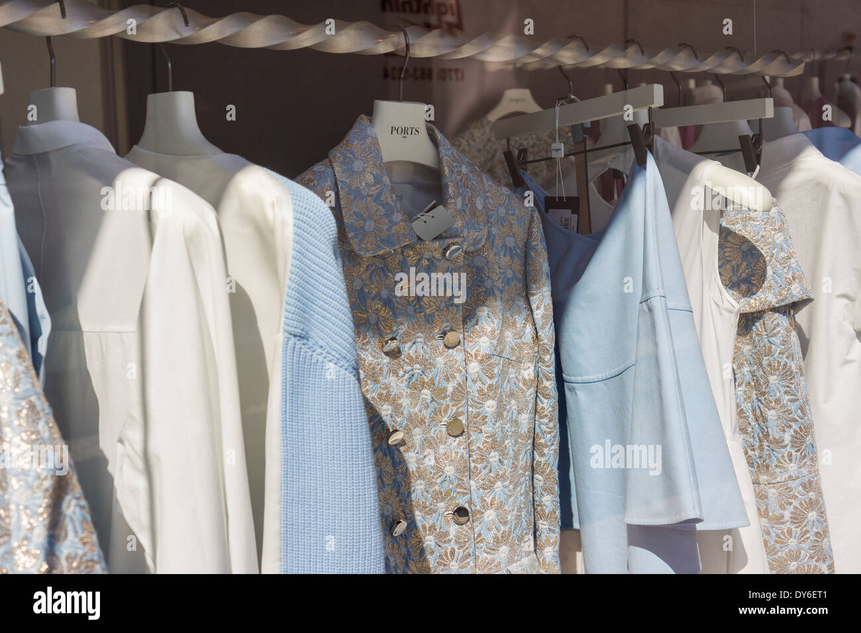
the white wooden hanger near (404, 125) observed depth ... 1.82 meters
farther target (the white shirt near (138, 351), the sequined garment near (453, 364)) ... the sequined garment
viewer distance to the white jacket sleeve near (194, 397) ... 1.41 meters
farther item, the point at (429, 479) vs the ribbed knit sleeve near (322, 412) ... the point at (429, 479)
distance from the point at (165, 152) to the ribbed knit sleeve near (322, 412) ... 0.44 meters
